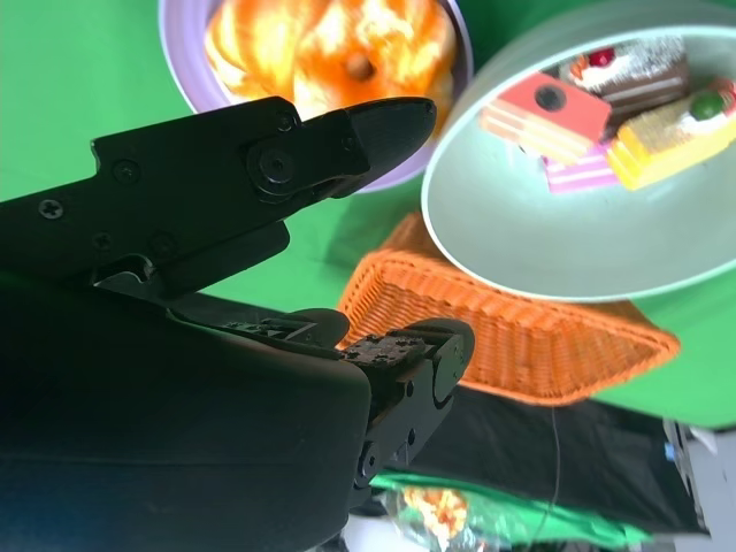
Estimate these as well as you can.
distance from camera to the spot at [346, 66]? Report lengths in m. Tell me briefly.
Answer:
Roughly 0.271 meters.
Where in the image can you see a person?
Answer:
I don't see a person.
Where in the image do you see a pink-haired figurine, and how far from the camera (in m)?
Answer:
I don't see a pink-haired figurine.
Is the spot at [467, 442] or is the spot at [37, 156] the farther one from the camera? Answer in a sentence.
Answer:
The spot at [467, 442] is more distant.
